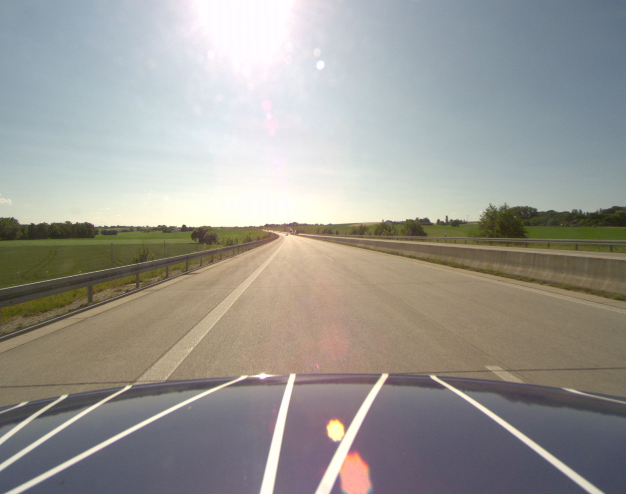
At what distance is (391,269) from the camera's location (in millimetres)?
12048

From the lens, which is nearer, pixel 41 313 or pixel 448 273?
pixel 41 313

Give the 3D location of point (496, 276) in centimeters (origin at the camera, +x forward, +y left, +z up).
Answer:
(943, -593, -96)

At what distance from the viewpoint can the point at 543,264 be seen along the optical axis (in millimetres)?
8154

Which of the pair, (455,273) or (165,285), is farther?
(455,273)

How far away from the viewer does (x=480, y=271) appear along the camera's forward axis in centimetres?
1035

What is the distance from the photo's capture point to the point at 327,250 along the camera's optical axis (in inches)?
975

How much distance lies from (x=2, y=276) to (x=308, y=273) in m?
60.2

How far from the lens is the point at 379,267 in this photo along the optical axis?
12595mm

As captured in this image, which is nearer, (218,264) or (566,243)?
(218,264)

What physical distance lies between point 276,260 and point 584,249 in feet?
71.4

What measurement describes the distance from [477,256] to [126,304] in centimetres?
1183

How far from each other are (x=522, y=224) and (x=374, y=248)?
2220cm

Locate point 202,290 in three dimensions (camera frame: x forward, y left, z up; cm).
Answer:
(831, 348, -135)

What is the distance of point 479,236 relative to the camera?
36.0 meters

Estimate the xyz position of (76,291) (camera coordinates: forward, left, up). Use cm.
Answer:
(568, 524, -98)

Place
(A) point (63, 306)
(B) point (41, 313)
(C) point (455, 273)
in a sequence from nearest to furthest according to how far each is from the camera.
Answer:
(B) point (41, 313)
(A) point (63, 306)
(C) point (455, 273)

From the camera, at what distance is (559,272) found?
771 centimetres

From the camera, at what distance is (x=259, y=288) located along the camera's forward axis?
27.7 feet

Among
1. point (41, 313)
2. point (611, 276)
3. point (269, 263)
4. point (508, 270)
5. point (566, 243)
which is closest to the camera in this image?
point (41, 313)

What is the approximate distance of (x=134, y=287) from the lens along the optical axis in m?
8.03

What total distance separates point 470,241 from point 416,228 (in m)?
23.8

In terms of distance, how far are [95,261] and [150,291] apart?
74.2 metres
